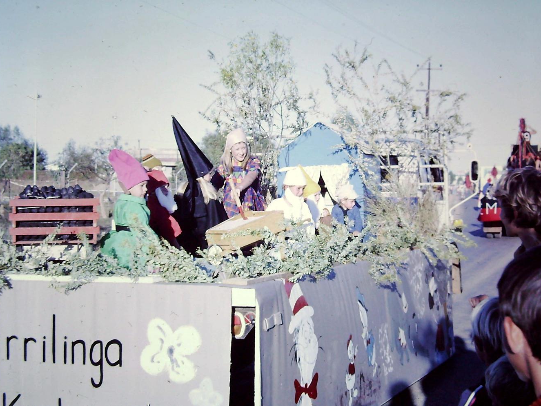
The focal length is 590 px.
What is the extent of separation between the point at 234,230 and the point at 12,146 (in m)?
32.7

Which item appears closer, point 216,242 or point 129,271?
point 129,271

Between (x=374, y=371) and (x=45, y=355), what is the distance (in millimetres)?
2481

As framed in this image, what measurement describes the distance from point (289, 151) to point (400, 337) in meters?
10.1

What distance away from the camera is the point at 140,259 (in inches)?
132

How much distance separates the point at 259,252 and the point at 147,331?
80cm

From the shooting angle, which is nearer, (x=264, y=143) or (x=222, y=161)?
(x=222, y=161)

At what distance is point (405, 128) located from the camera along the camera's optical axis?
15.1 metres

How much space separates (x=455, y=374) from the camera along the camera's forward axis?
607 cm

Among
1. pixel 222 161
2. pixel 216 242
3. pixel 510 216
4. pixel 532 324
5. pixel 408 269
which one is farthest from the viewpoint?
pixel 222 161

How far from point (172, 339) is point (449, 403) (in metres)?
3.18

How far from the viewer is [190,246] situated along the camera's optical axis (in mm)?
7068

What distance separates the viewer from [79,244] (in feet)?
12.8

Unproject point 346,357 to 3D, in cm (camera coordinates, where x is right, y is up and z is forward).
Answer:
(53, -108, 409)

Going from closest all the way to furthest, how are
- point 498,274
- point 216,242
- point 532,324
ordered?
point 532,324 < point 216,242 < point 498,274

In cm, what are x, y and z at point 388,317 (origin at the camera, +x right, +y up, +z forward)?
(99, -96, 493)

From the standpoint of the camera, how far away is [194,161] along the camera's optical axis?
6919 millimetres

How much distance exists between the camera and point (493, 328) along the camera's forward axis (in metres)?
2.13

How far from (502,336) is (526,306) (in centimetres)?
18

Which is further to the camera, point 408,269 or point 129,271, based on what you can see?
point 408,269

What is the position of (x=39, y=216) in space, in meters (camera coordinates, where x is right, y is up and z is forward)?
(-2.50, -0.14, 6.38)

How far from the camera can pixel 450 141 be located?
1572 cm

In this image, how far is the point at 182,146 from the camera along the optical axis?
690cm
